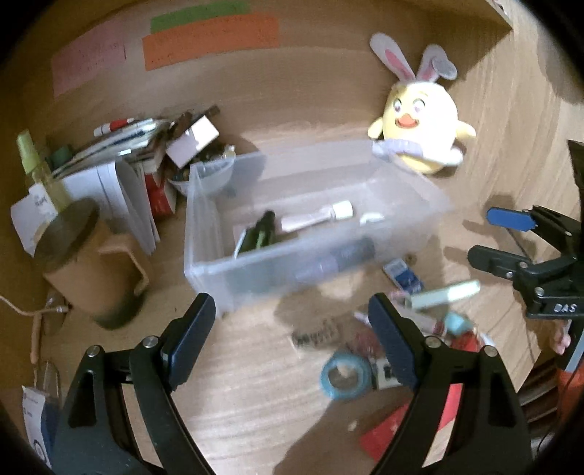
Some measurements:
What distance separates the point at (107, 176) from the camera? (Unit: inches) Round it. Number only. 6
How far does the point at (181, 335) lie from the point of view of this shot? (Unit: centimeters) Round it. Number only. 7
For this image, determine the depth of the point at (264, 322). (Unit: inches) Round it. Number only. 8
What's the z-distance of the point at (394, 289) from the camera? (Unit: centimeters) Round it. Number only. 21
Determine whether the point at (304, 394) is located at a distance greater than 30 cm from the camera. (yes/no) No.
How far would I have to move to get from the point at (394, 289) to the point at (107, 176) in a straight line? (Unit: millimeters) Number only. 314
